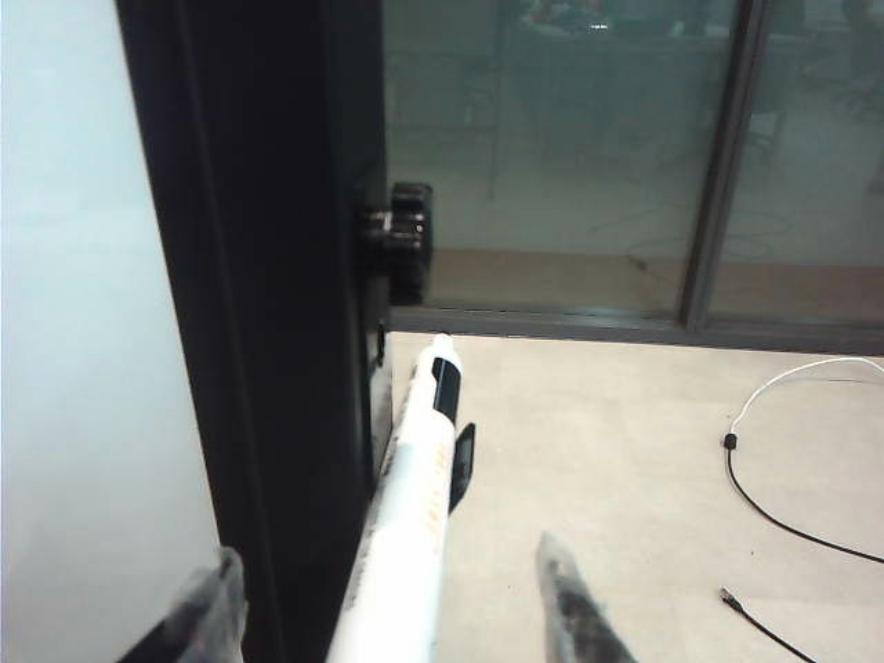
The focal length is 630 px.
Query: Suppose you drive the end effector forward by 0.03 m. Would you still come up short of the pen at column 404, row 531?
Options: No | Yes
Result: No
